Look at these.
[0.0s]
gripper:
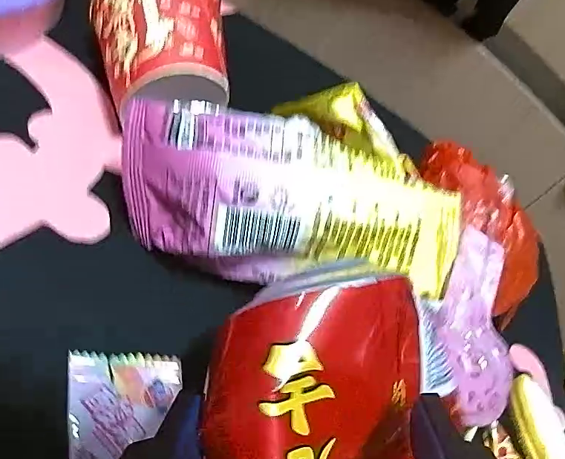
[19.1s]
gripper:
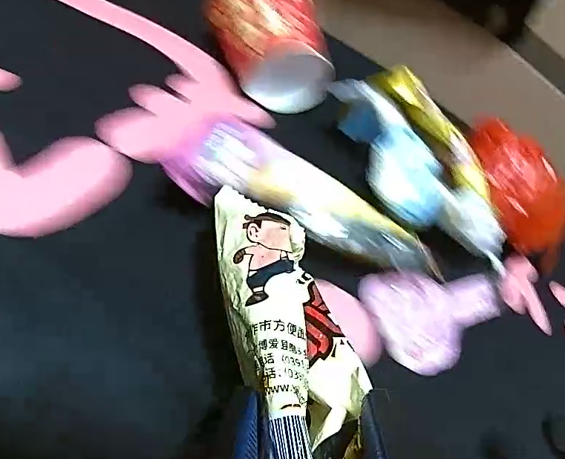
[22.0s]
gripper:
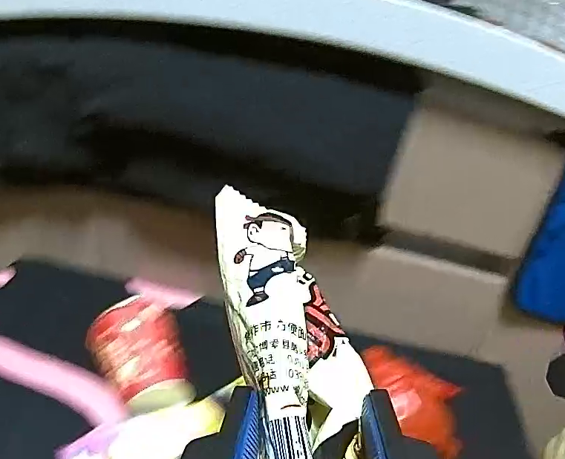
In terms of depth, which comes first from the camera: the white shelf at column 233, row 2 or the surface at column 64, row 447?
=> surface at column 64, row 447
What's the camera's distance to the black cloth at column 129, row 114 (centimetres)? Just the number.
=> 38.4
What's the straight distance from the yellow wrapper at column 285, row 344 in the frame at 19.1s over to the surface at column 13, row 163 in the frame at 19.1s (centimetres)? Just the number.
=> 14.5
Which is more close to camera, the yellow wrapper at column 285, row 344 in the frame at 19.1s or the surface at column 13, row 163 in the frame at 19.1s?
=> yellow wrapper at column 285, row 344 in the frame at 19.1s
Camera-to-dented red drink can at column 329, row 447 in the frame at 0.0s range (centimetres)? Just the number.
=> 10.1
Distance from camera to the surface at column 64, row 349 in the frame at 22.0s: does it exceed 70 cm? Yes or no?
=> No
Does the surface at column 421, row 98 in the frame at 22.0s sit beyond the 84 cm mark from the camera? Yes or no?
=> No
